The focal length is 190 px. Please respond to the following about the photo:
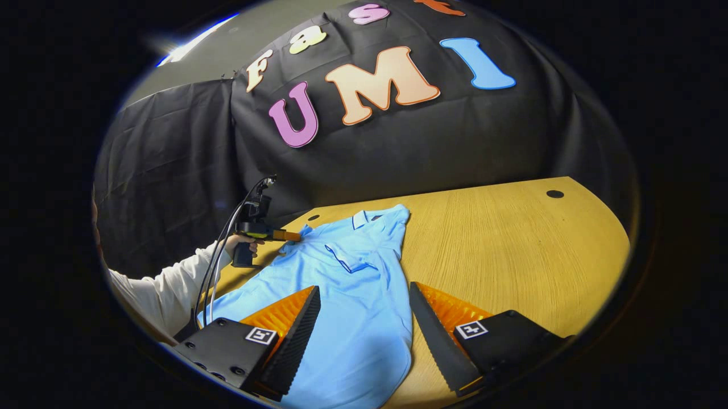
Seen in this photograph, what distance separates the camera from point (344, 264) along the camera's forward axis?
328 millimetres

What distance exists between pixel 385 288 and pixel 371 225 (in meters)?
0.246

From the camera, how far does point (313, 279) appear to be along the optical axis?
0.319 meters

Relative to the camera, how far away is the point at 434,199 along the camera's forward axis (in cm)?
53.6

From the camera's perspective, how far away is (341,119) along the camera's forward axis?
58.9cm

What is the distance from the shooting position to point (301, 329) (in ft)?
0.269

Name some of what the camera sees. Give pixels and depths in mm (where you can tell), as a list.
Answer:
- white sleeve (165, 289)
- shirt (352, 318): 210 mm

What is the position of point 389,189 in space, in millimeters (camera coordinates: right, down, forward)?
(91, -83, 657)

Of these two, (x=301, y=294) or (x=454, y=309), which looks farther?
(x=301, y=294)

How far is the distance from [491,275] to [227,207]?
45.72 inches

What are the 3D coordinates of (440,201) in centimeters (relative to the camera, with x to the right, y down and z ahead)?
(22.5, -2.7, 50.5)

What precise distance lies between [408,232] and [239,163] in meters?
1.077

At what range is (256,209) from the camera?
373mm

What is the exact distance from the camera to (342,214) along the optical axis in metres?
0.649

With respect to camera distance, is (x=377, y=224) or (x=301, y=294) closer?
(x=301, y=294)

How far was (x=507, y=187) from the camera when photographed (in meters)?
0.433

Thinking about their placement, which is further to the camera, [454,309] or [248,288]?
[248,288]

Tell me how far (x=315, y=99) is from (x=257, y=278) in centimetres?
73.3
